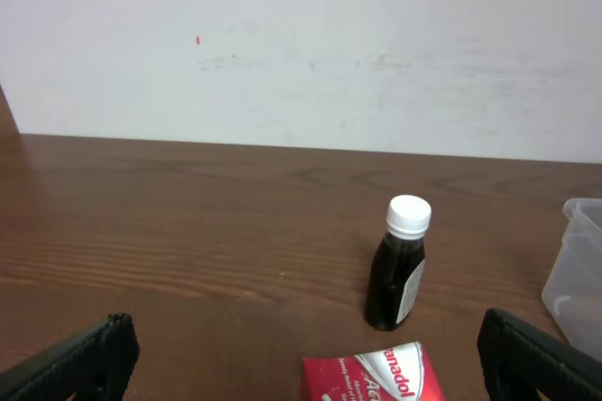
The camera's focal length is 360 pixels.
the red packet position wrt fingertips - 2.1in right, 5.0in down, 3.4in forward
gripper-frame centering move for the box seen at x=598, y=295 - 8.2in right, 3.8in down
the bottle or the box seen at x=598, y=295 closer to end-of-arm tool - the bottle
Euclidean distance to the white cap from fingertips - 7.1in
